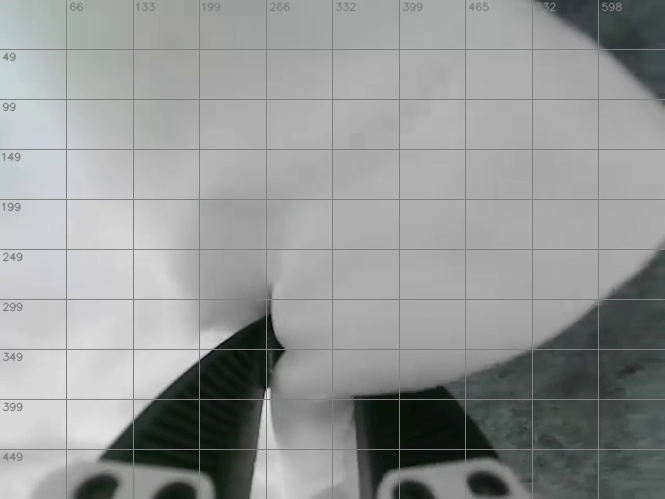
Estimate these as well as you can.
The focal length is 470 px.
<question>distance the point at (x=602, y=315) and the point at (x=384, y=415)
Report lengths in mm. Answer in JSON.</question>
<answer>{"estimate_mm": 65}</answer>
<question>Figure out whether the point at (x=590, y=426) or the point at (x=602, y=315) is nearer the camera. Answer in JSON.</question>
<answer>{"estimate": "point at (x=602, y=315)"}</answer>
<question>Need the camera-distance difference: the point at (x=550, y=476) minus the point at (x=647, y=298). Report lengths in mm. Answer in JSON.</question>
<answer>{"estimate_mm": 40}</answer>
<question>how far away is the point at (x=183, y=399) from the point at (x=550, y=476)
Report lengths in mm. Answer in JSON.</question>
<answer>{"estimate_mm": 125}</answer>
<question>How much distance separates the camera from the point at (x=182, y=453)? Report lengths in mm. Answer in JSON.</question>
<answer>{"estimate_mm": 109}</answer>
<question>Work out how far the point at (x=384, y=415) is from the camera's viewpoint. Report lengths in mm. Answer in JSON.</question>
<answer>{"estimate_mm": 126}</answer>
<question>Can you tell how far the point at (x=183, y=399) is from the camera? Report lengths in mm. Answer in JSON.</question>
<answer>{"estimate_mm": 125}</answer>
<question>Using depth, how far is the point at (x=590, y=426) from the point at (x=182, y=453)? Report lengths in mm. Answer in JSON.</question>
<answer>{"estimate_mm": 122}</answer>
